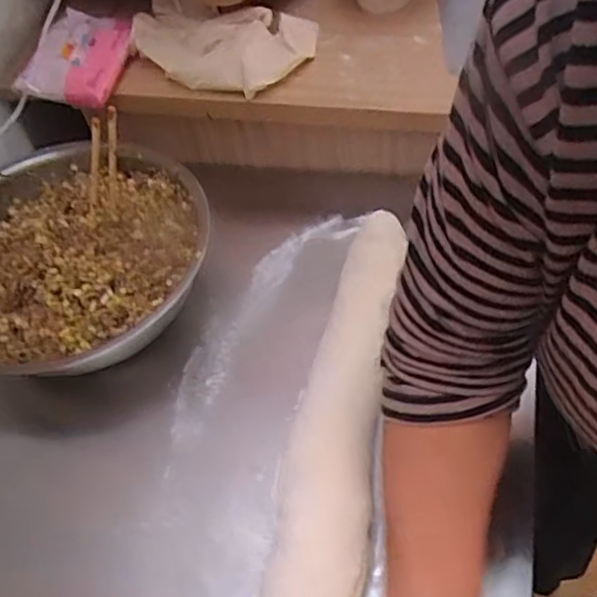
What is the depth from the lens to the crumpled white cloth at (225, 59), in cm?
66.2
